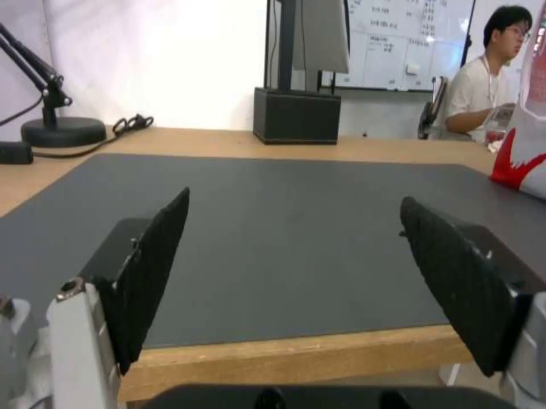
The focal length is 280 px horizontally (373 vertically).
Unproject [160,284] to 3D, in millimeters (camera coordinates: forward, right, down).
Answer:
(102, -42, 22)

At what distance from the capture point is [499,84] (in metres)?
1.985

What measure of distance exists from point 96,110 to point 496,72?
2.463 meters

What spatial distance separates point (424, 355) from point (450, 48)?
11.939ft

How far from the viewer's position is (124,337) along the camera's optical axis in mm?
78

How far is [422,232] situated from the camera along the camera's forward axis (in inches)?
4.29

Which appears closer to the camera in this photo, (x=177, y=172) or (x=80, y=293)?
(x=80, y=293)

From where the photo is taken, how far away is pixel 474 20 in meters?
2.975

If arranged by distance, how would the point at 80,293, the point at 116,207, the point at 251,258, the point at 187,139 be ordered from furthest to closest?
the point at 187,139, the point at 116,207, the point at 251,258, the point at 80,293

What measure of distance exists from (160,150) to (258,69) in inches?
13.89

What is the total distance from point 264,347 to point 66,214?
25.7 centimetres

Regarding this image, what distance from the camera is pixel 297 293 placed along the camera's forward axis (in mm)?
229

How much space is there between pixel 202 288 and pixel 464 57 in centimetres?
379.3

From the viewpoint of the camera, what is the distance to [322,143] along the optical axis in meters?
0.718

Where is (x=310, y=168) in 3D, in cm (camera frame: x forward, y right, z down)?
(52.0, 6.9, -5.2)

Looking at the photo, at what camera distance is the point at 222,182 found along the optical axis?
0.428 m

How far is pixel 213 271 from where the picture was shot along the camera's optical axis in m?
0.239

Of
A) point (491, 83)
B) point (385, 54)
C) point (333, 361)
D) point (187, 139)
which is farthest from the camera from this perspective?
point (385, 54)

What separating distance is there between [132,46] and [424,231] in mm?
814

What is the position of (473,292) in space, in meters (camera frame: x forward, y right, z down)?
(0.084, 0.062, 0.021)

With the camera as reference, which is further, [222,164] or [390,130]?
[390,130]

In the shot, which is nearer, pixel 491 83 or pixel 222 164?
pixel 222 164

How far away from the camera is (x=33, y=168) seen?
1.374ft
